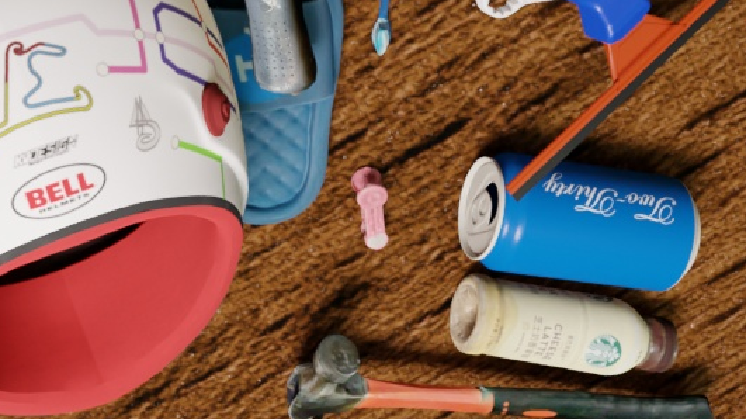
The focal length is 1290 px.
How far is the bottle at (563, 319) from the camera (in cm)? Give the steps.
Edges: (450, 310), (676, 350)
Actual span ≈ 16.5 cm
Apparent span = sqrt((676 - 450)^2 + (350 - 310)^2) = 230 px
Depth = focal length * actual span / apparent span = 1290 * 16.5 / 230 = 92.5 cm
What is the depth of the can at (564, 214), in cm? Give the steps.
Edges: (459, 206), (700, 240)
Actual span ≈ 16.4 cm
Apparent span = sqrt((700 - 459)^2 + (240 - 206)^2) = 243 px
Depth = focal length * actual span / apparent span = 1290 * 16.4 / 243 = 87.1 cm
